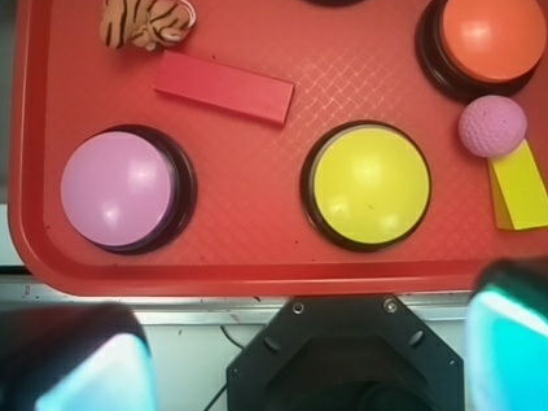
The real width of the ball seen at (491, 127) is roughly 4 centimetres.
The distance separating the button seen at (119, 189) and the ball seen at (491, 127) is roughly 23 centimetres.
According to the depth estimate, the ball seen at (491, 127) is 26 centimetres from the camera.
